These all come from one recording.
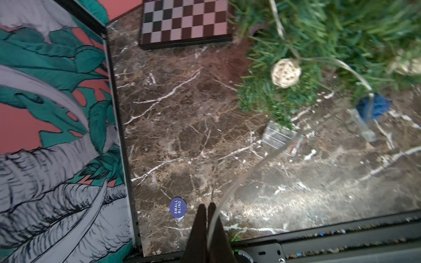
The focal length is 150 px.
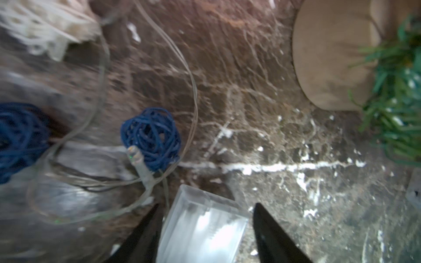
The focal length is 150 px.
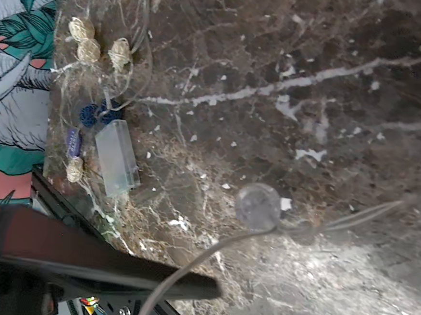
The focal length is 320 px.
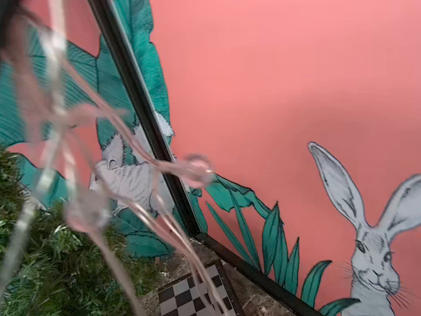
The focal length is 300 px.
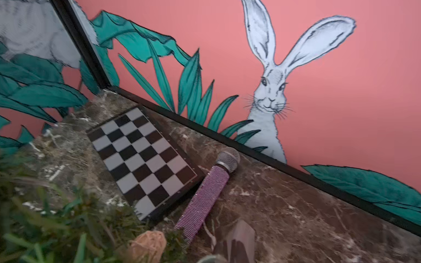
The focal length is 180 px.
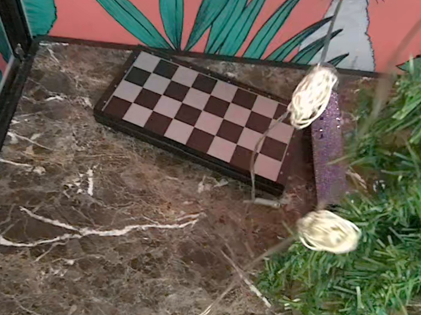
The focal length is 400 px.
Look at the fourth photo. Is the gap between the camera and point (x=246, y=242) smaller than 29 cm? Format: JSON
{"result": false}
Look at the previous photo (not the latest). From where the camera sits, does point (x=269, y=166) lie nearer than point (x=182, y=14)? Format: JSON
{"result": false}
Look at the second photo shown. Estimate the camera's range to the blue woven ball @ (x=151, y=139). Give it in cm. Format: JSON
{"result_cm": 8.4}
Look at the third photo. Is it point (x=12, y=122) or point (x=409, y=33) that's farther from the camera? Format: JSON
{"result": "point (x=12, y=122)"}
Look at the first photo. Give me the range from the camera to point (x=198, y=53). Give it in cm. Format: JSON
{"result_cm": 42.9}
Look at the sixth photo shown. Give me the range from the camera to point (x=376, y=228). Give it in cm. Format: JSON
{"result_cm": 26.3}
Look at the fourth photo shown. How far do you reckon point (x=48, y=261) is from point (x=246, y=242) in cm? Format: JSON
{"result_cm": 38.6}
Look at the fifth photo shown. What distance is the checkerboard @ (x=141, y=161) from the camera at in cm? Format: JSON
{"result_cm": 40.5}
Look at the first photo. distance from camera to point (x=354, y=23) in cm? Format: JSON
{"result_cm": 15.9}
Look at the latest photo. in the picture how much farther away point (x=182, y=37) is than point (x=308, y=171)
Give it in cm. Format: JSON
{"result_cm": 12.2}
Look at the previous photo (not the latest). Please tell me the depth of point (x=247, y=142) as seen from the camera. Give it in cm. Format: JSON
{"result_cm": 47.7}
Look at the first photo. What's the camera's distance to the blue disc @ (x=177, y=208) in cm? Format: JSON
{"result_cm": 38.6}
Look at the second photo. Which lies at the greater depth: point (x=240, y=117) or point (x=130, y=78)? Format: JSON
{"result": "point (x=240, y=117)"}
